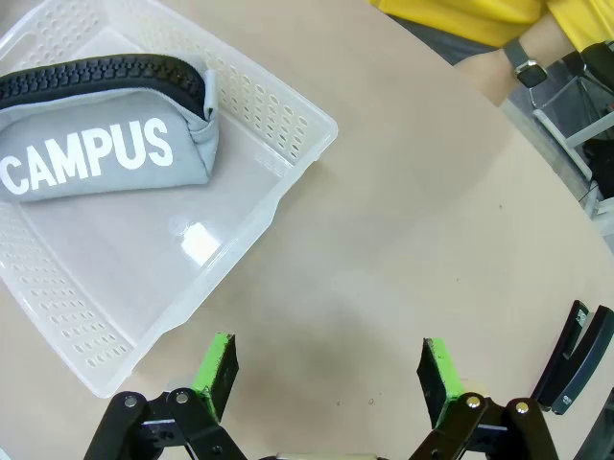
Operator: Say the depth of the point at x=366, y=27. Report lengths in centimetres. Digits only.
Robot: 30.6
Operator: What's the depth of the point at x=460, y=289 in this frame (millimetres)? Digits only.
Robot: 271
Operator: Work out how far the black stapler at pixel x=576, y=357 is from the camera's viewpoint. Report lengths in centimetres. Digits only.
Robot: 24.4
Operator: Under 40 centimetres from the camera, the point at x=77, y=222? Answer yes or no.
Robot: Yes
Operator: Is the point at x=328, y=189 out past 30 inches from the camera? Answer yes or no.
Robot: No
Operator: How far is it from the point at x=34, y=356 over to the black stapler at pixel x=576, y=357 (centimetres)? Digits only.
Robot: 48.8
